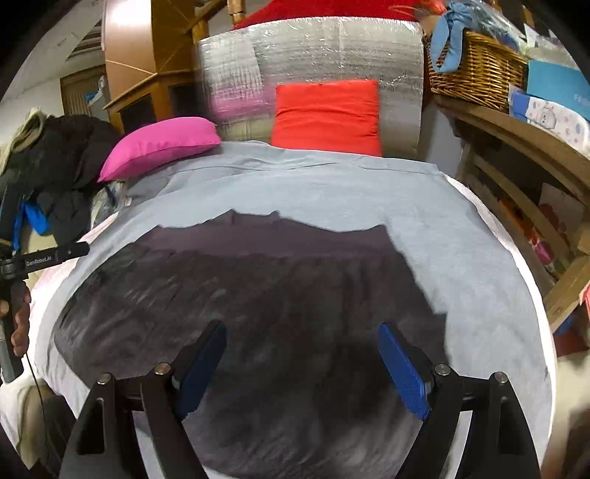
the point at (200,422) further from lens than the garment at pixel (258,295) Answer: no
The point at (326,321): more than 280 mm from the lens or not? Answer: no
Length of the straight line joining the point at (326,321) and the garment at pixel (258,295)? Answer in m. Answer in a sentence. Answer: The garment at pixel (258,295) lies at a distance from the point at (326,321) of about 0.07 m.
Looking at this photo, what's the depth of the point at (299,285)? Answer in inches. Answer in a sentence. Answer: The point at (299,285) is at a depth of 9 in.
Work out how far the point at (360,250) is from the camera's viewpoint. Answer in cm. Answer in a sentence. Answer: In camera coordinates, the point at (360,250) has a depth of 26 cm.
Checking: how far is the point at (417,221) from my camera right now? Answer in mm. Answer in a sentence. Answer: The camera sees the point at (417,221) at a depth of 363 mm.
